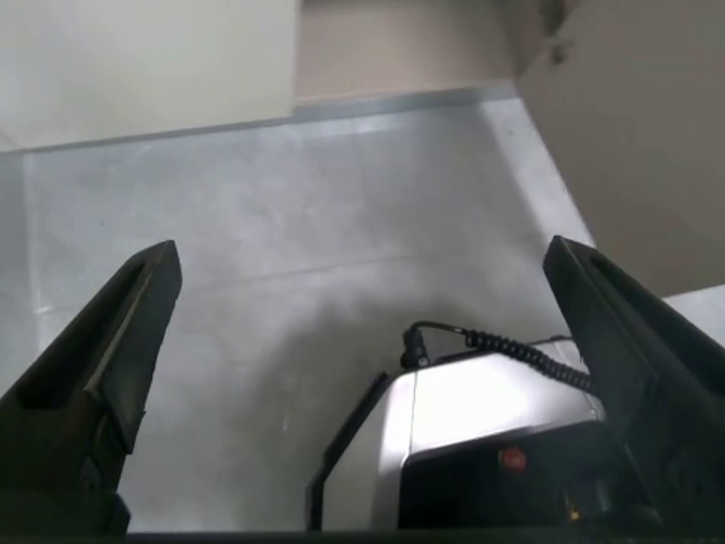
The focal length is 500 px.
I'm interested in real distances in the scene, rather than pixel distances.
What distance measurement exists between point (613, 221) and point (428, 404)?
0.403 metres

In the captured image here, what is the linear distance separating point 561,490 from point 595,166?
44.4cm

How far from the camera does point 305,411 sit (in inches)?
31.04

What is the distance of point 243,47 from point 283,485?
633mm

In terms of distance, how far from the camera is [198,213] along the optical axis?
82.9 cm

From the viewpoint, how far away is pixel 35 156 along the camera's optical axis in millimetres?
791

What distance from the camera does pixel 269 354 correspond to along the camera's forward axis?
0.796 meters

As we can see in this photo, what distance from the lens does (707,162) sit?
57.1 cm

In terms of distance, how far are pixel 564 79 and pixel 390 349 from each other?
0.485 meters

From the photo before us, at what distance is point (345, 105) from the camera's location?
2.613ft

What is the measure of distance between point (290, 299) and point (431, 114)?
442mm

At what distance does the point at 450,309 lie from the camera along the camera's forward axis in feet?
2.844

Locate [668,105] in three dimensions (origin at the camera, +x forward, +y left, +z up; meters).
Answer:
(0.592, -0.356, 0.194)

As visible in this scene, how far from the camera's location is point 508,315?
0.882 metres

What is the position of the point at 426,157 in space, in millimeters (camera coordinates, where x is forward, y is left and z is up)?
(922, -120, 211)

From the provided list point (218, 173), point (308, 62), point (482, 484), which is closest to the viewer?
point (482, 484)

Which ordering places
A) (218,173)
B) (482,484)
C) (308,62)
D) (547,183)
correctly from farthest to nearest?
1. (547,183)
2. (218,173)
3. (308,62)
4. (482,484)

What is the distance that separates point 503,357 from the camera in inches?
22.56

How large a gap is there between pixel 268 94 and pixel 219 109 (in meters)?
0.075

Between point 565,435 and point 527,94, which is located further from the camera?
point 527,94

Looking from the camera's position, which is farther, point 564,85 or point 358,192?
point 358,192

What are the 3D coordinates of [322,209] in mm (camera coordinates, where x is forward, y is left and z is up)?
(869, 68, 111)
